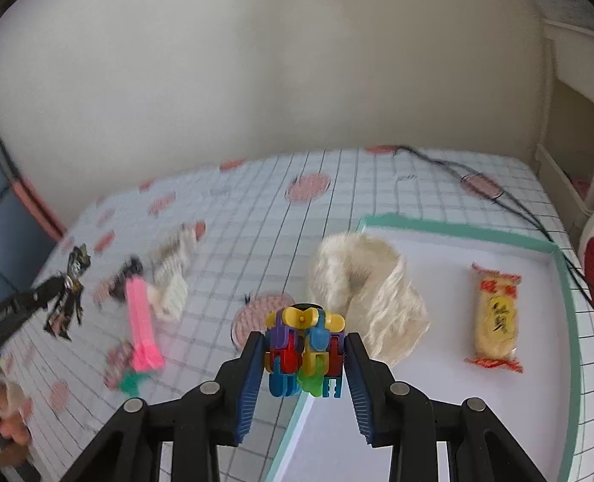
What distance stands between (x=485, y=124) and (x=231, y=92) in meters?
0.52

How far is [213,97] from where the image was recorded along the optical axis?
19.76 inches

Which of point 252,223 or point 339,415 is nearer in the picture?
point 339,415

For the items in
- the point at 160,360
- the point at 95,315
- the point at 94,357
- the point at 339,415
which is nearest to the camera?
the point at 339,415

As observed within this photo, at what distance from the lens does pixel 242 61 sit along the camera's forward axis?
431mm

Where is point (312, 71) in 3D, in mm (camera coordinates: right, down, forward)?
(28, -324, 422)

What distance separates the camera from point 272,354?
0.330ft

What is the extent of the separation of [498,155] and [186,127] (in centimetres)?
71.4

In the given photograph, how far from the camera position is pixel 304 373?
9.7 cm

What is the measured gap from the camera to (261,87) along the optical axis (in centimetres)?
46.8

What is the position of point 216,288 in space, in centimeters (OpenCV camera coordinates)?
(-9.7, 5.6, 30.0)

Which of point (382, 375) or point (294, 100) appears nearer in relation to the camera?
point (382, 375)

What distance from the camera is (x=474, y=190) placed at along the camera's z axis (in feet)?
0.98

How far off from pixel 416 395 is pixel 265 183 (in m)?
0.41

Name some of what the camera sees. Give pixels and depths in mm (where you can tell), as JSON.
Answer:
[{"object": "white tray", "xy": [509, 407]}, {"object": "yellow snack packet", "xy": [495, 319], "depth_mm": 156}]

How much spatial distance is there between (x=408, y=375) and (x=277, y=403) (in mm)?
111

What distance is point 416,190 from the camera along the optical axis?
32.6 centimetres

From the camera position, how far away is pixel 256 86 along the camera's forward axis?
469mm
